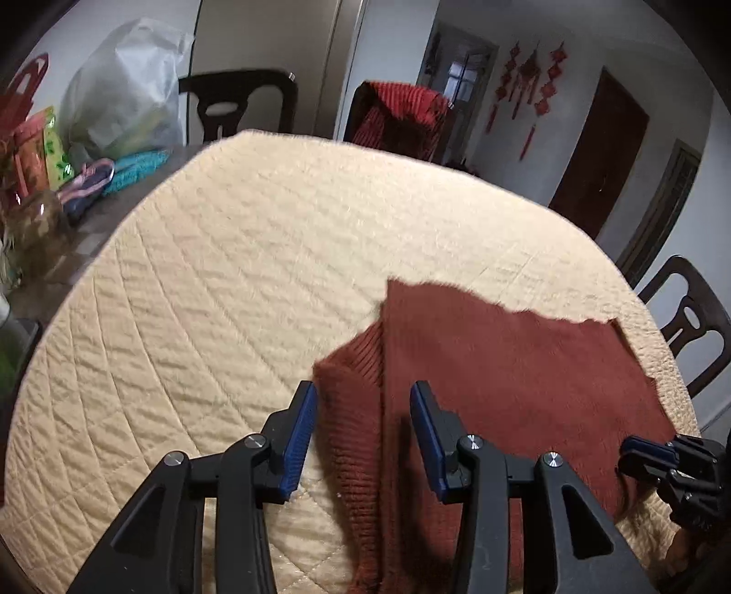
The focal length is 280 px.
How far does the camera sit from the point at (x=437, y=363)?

16.0 centimetres

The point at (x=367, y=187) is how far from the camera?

36.3 centimetres

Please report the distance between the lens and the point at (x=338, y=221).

28.0 centimetres

